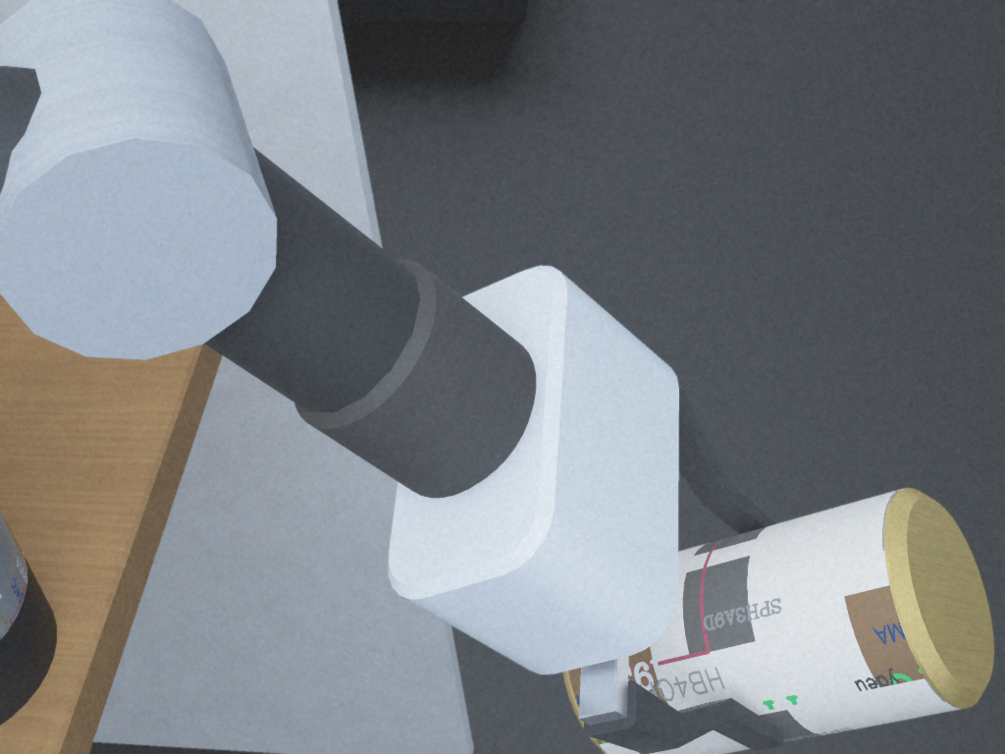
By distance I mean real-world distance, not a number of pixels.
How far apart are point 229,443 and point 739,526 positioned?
81.8 centimetres

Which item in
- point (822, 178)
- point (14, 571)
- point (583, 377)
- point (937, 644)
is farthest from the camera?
point (822, 178)

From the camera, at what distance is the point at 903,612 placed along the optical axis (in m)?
0.411

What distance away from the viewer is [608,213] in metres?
2.203

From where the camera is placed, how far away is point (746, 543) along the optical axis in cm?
45.7

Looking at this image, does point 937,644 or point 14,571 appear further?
point 14,571

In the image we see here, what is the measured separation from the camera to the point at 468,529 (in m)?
0.357

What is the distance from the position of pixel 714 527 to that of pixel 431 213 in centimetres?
72.0

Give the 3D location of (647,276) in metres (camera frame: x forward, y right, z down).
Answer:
(2.102, 0.206, -0.143)

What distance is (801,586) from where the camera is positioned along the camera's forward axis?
0.430 meters

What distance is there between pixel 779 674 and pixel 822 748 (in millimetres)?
1207

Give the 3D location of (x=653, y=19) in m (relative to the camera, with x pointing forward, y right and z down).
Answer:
(2.550, 0.260, -0.617)

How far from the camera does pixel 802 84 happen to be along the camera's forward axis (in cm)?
238.6

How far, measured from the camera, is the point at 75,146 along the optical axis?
0.267m

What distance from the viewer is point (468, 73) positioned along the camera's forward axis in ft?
8.145

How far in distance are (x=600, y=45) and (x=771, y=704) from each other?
2.173 m

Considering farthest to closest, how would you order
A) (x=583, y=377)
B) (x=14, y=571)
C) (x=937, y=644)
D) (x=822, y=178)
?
(x=822, y=178) → (x=14, y=571) → (x=937, y=644) → (x=583, y=377)

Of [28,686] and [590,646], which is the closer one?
[590,646]

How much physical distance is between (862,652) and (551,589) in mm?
115

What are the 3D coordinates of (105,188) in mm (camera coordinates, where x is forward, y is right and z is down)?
(273, -73, -35)

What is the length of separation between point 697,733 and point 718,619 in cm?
4.9

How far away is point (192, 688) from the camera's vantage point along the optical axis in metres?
1.539

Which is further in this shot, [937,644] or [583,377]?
[937,644]
